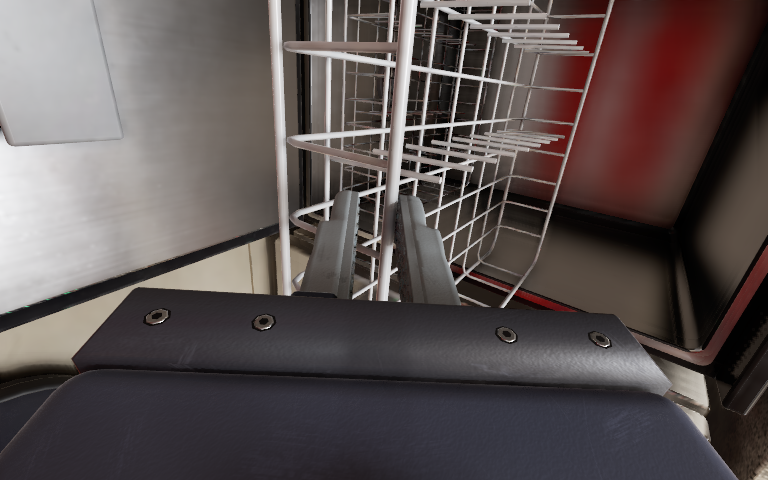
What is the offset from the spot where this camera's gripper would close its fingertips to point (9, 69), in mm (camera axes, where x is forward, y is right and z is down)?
(159, -347, -146)

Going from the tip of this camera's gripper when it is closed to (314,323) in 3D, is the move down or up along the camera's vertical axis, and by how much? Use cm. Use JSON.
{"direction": "down", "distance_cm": 3.0}

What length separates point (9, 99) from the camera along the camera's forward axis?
32.8cm

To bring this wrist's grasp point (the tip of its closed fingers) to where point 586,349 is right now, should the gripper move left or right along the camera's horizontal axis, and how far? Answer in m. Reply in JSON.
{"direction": "right", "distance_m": 0.045}

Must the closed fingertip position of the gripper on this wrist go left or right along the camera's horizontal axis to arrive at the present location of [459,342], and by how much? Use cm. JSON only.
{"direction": "right", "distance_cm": 1.8}

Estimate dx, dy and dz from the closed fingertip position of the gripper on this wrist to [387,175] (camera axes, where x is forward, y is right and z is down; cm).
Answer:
(-1.4, 0.5, -1.5)

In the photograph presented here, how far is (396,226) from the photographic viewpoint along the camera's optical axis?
0.502 feet

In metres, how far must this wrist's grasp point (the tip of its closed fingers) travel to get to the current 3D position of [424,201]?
0.74

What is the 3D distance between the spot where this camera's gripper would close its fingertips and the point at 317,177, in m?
0.62

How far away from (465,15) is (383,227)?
0.22 m

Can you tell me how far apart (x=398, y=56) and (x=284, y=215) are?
0.363 ft

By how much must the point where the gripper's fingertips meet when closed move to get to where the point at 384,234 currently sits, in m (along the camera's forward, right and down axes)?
(-0.004, 0.003, 0.011)

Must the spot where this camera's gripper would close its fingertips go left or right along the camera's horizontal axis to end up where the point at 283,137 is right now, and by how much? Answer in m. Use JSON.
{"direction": "left", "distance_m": 0.051}

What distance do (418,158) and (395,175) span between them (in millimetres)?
98

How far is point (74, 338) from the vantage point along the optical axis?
1.908 feet

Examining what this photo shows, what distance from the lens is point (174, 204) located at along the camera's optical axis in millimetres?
496

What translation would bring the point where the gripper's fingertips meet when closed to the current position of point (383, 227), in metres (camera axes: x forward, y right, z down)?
(-0.004, 0.003, 0.008)

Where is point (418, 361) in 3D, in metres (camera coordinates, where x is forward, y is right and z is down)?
(0.065, 0.007, 0.023)

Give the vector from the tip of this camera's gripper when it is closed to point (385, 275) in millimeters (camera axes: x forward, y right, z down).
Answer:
(5, 4, 31)

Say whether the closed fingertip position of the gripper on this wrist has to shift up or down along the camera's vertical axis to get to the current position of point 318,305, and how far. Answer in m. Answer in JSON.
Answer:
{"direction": "down", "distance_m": 0.028}
